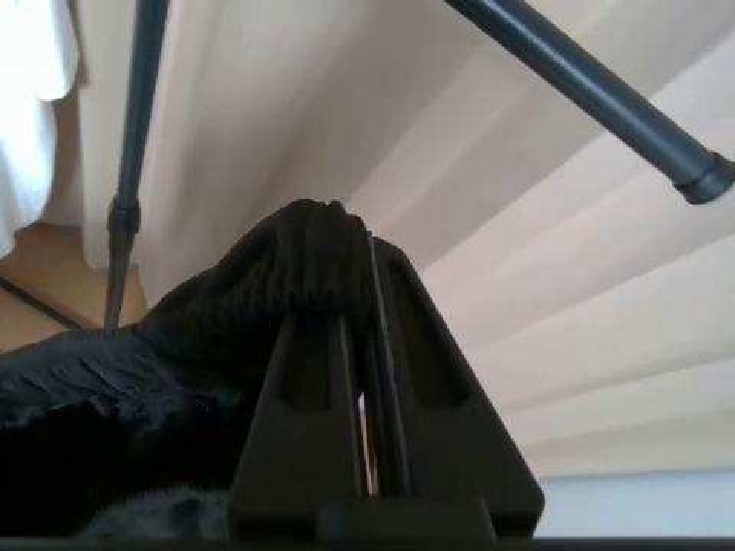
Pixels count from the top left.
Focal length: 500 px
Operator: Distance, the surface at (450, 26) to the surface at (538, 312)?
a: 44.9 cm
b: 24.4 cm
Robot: a
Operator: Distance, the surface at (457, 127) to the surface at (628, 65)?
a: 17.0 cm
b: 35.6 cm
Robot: a
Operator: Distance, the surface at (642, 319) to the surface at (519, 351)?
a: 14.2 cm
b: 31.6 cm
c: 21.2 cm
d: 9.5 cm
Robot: c
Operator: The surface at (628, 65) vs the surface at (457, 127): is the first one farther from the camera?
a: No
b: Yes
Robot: a
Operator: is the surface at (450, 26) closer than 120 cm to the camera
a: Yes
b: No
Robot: a
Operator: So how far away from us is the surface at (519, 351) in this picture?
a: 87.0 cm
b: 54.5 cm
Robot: a
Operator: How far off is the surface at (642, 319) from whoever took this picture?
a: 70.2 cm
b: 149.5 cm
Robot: a
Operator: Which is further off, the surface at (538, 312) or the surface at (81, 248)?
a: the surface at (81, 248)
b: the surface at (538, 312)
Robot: a
